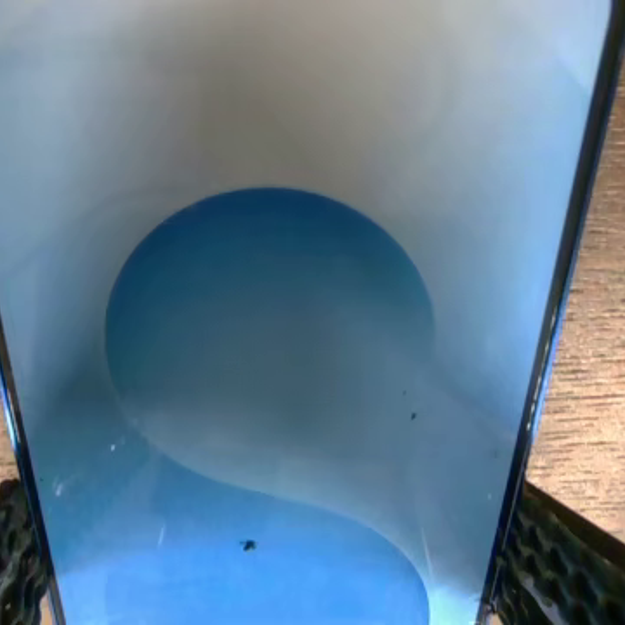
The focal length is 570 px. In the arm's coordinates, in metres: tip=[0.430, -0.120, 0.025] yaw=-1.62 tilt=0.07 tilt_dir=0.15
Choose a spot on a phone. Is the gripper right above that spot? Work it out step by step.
Phone: at (276, 181)
Going straight down, the gripper lands at: (269, 512)
Offset right in the image ≈ 0.000 m
Offset up in the image ≈ 0.056 m
Image right, in the arm's axes = (cos(yaw), sin(yaw)) = (cos(-1.62), sin(-1.62)) = (-0.049, -0.999)
Image up, in the arm's axes = (-sin(yaw), cos(yaw)) = (0.999, -0.049)
Move = offset right × image right + offset up × image up = 0.000 × (-0.049, -0.999) + 0.056 × (0.999, -0.049) = (0.056, -0.003) m
Goal = tip + move = (0.430, -0.120) + (0.056, -0.003) = (0.486, -0.123) m
Length of the move = √(0.056² + (-0.003)²) = 0.056 m
Lined up (within 0.02 m)? 0.056 ≥ 0.02, so no
